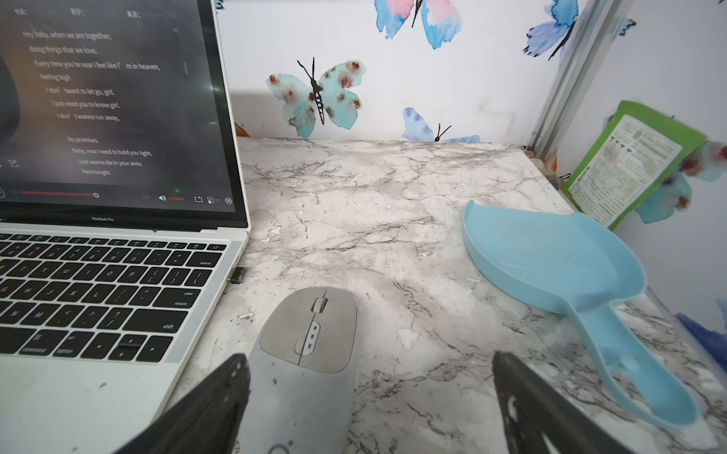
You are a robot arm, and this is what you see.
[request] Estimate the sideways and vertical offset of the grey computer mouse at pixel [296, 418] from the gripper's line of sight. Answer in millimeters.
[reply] 42 to the left / 58 down
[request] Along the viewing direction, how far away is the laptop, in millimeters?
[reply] 255
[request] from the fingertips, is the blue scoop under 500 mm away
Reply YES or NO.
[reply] YES.
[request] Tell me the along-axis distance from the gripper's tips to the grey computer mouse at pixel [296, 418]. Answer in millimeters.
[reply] 16
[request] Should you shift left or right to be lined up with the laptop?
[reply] left
